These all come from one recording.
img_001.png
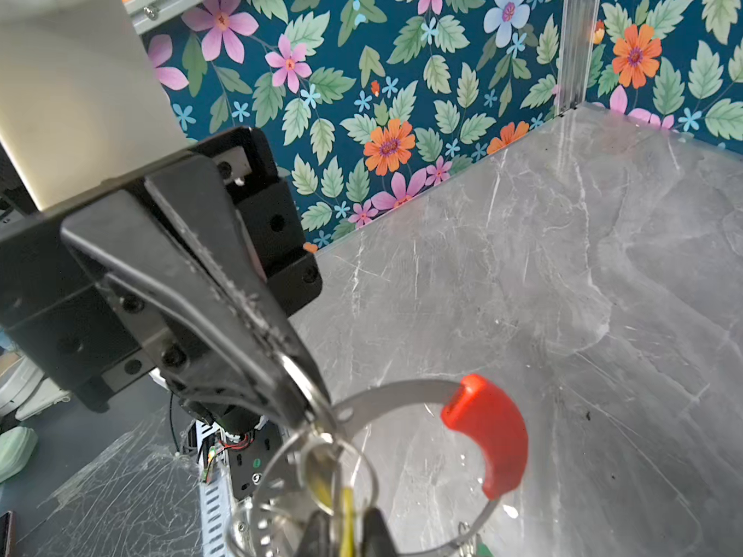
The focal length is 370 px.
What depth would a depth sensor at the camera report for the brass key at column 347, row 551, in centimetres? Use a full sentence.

The camera sees the brass key at column 347, row 551 at a depth of 8.2 cm.

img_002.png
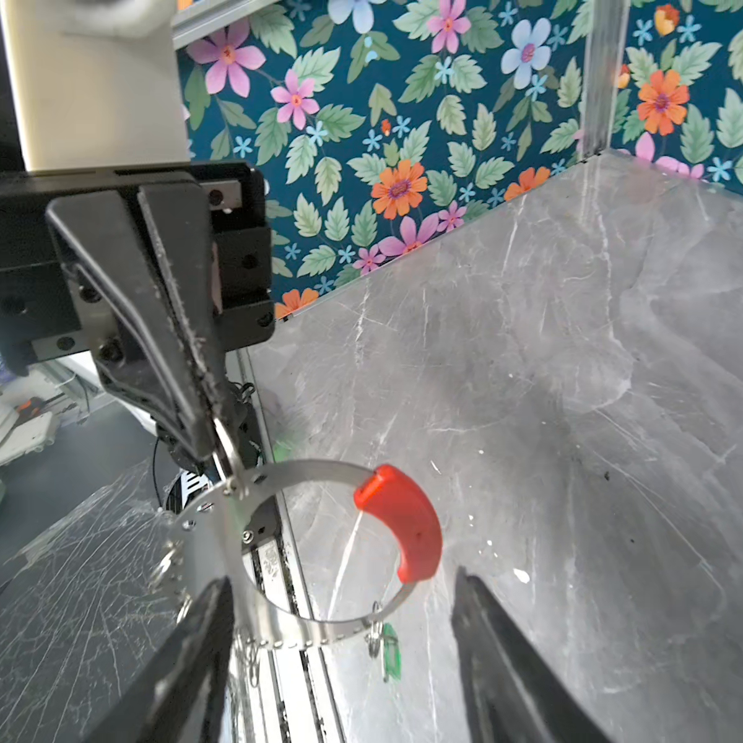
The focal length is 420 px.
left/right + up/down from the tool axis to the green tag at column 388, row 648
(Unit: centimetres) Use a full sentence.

Before approaching the green tag at column 388, row 648, the arm must first move 4.1 cm to the right and 27.4 cm down.

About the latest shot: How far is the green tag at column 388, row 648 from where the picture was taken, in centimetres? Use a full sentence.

The green tag at column 388, row 648 sits 35.1 cm from the camera.

